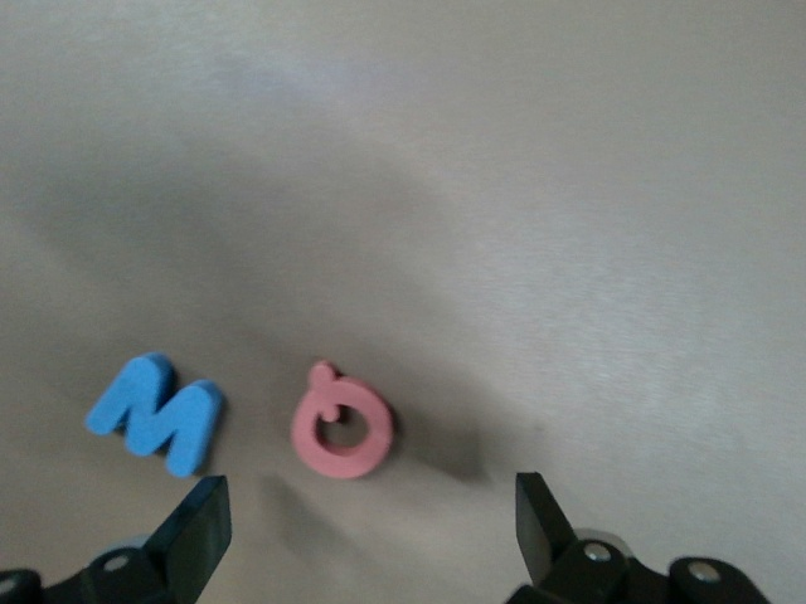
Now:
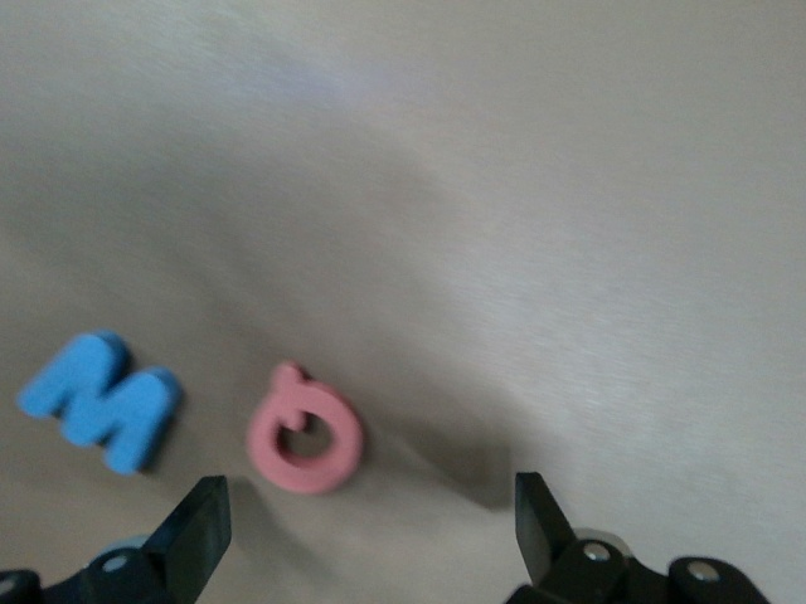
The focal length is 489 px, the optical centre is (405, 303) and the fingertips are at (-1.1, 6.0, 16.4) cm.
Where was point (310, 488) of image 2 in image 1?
[349, 474]
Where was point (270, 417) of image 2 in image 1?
[309, 412]
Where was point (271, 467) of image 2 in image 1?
[313, 457]
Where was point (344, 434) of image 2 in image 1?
[376, 423]
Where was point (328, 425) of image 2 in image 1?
[362, 416]
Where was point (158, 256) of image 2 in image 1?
[195, 279]
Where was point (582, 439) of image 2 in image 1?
[594, 412]
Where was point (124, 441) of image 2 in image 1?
[180, 448]
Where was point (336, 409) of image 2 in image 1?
[368, 401]
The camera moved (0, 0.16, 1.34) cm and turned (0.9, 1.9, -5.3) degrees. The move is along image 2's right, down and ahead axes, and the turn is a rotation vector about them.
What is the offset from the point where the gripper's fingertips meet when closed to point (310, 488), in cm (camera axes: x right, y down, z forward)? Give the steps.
Match in image 1: (349, 474)
Lens distortion: small
With the camera's turn undone = (349, 474) rotated by (-0.9, -1.9, 5.3) degrees = (316, 477)
Parallax in y = 477 - 488 = -11 px
Pixels from centre = 477 - 303 = 174 px
Depth = (focal length · move down - pixels from centre · move ahead) / parallax = (489 · 0.16 - 174 · 1.34) / (-11) = (78.24 - 233.16) / (-11) = -154.92 / (-11) = 14.1 cm
Right of the camera = (x - centre x) · depth / focal length = (310 - 405) · 14.1 / 489 = -2.7 cm
Down from the camera = (y - centre y) · depth / focal length = (488 - 303) · 14.1 / 489 = 5.3 cm
Offset = (right, down, depth) - fingertips = (-2.7, 5.3, 14.1) - (-1.1, 6.0, 16.4) = (-1.6, -0.7, -2.3) cm
Between the fingers? yes
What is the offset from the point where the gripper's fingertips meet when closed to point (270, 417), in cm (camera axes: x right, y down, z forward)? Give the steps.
Match in image 1: (309, 412)
Lens distortion: small, but the shift is too small to rely on once the turn is undone
Estimated depth ≈ 14.5 cm
Right of the camera = (x - centre x) · depth / focal length = (270 - 405) · 14.5 / 489 = -4.0 cm
Down from the camera = (y - centre y) · depth / focal length = (417 - 303) · 14.5 / 489 = 3.4 cm
Offset = (right, down, depth) - fingertips = (-4.0, 3.4, 14.5) - (-1.1, 6.0, 16.4) = (-2.9, -2.6, -1.9) cm
Between the fingers? no
